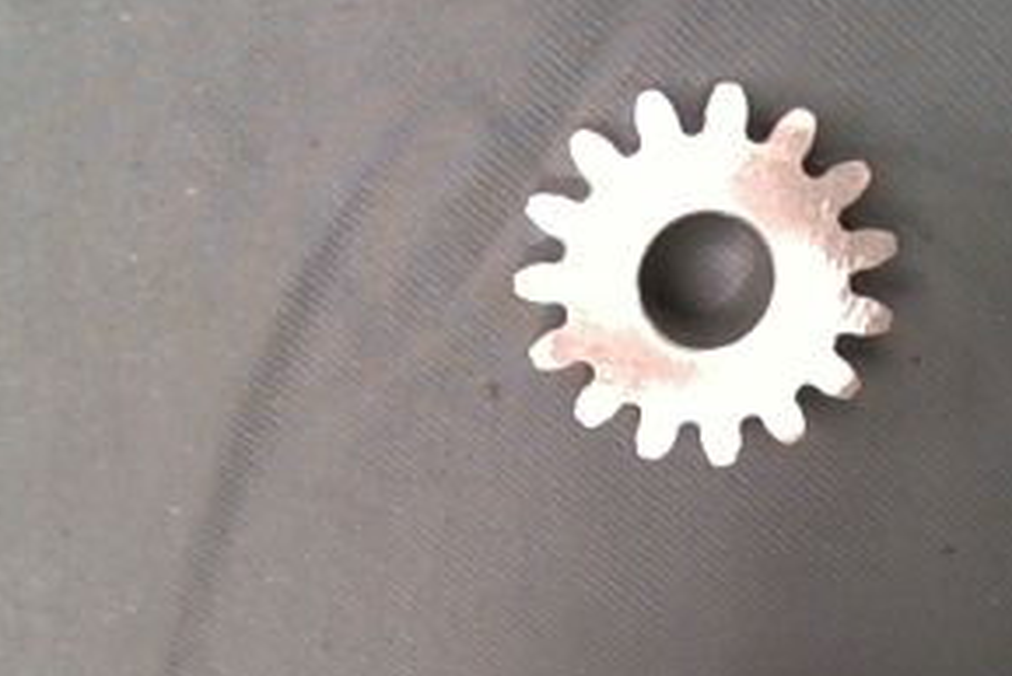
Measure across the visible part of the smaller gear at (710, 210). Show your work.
True size ≈ 3.8 cm
Edges: (689, 426), (724, 81)
Apparent size = √((724 − 689)² + (426 − 81)²) = 347 px
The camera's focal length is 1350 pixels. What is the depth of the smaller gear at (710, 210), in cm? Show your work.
Depth = focal length × true size / apparent size = 1350 × 3.8 / 347 = 14.8 cm
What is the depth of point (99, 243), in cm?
16.9
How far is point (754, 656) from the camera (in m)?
0.189
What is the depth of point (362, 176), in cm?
16.8
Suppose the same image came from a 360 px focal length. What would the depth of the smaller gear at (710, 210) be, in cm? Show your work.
Depth = focal length × true size / apparent size = 360 × 3.8 / 347 = 3.9 cm
